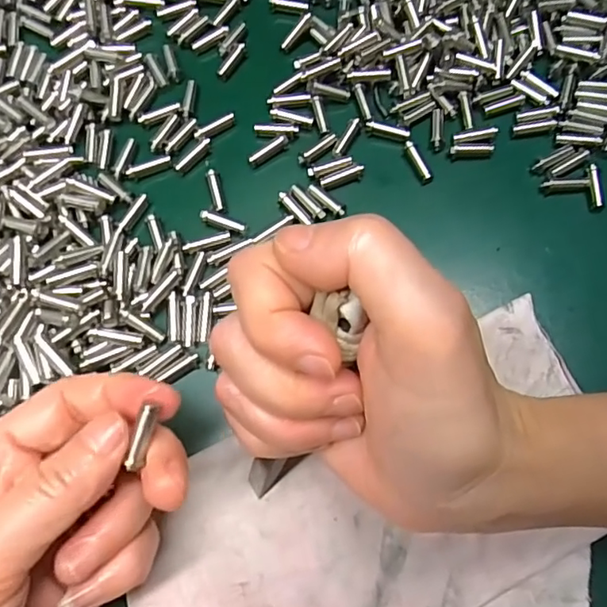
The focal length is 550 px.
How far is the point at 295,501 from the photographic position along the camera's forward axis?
21.0 cm

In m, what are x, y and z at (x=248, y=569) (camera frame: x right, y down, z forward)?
(-0.019, 0.095, 0.204)

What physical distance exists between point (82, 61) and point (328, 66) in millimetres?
122

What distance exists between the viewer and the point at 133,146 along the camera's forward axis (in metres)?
0.260

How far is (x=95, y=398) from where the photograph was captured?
0.584 ft

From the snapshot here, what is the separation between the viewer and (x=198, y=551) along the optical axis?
0.681 feet

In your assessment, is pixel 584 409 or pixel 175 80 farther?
pixel 175 80

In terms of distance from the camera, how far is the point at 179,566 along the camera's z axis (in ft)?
0.675

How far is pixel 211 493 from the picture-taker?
212mm

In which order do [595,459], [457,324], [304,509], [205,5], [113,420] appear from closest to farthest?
[457,324], [595,459], [113,420], [304,509], [205,5]

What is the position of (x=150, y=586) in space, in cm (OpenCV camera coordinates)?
(-5.4, 10.0, 20.3)

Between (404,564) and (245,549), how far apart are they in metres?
0.057

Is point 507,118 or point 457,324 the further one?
point 507,118

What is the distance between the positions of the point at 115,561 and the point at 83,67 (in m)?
0.224

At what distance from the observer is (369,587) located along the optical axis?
19.8 centimetres

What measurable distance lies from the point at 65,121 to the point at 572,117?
236mm

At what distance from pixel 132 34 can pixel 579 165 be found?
22.6cm

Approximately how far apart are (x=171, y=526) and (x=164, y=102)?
187 millimetres

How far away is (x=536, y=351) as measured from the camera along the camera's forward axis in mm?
216

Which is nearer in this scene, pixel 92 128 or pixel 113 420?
pixel 113 420

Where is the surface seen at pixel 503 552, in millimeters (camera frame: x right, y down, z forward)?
(71, 88, 199)

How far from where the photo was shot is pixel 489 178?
0.810 ft

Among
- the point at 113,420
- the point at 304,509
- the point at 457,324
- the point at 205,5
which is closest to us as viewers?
the point at 457,324
